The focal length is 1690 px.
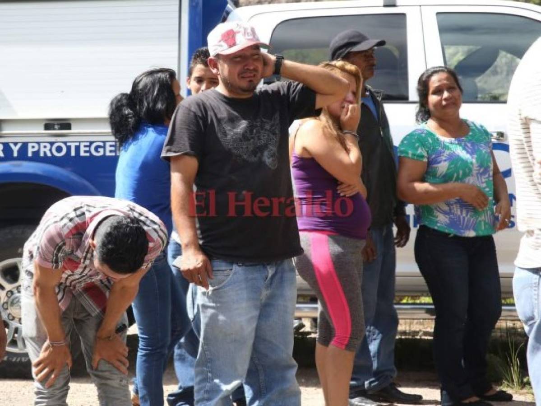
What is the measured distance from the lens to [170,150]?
6.64 m

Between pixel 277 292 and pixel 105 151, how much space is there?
3199 millimetres

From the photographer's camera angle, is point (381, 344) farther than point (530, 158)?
Yes

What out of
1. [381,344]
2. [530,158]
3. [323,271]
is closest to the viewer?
[530,158]

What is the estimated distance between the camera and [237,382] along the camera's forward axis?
21.7ft

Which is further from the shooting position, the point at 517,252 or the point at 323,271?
the point at 517,252

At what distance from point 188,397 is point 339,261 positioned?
135 cm

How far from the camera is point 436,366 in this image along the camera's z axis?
9.10 metres

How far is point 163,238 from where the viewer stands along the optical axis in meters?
6.79

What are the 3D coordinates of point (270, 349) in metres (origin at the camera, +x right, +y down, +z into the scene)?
(0.00, 0.59, 6.83)

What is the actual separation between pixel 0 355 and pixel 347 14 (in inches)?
171

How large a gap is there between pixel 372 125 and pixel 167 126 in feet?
3.67

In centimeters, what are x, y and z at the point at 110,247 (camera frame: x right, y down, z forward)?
(-59, 16, 620)

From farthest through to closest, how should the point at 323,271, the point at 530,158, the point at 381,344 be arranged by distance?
the point at 381,344, the point at 323,271, the point at 530,158

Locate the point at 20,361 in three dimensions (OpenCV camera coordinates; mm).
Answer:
(-1501, 953, 10179)

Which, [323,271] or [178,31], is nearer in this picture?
[323,271]

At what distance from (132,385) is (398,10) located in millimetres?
2738

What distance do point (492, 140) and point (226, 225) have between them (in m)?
3.40

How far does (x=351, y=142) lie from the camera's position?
7789 mm

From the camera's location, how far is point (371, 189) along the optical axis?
8862 mm

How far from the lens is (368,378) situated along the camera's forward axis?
9085 millimetres

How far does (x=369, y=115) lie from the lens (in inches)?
348

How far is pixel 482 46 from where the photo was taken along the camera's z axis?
32.9 feet
